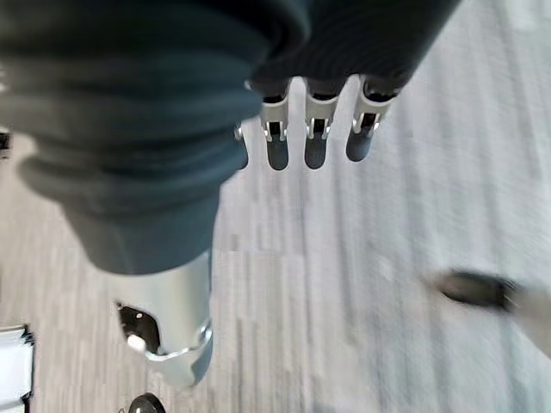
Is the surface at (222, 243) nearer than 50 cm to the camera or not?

no

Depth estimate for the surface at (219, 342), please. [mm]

The camera is 1041 mm from the surface at (219, 342).

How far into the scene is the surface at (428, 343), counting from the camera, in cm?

It's 59.9 cm away.

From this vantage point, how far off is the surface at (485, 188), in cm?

It's about 56.6 cm away.

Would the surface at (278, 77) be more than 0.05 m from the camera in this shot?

yes

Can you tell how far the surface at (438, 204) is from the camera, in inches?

Somewhere near 24.2 in.

